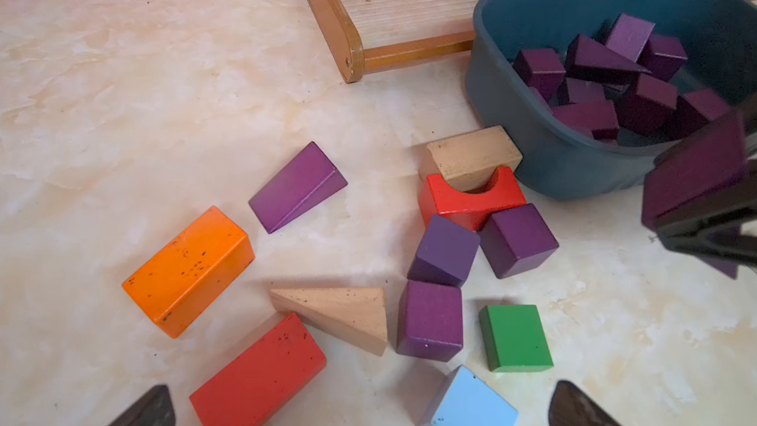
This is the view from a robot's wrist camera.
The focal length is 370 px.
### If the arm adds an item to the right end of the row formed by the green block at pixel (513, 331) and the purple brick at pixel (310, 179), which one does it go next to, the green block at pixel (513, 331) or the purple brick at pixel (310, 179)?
the green block

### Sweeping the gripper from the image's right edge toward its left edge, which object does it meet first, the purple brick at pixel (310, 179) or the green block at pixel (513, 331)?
the green block

